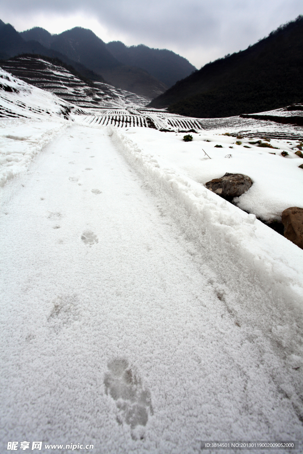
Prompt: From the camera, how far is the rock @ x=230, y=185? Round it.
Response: 191cm, roughly.

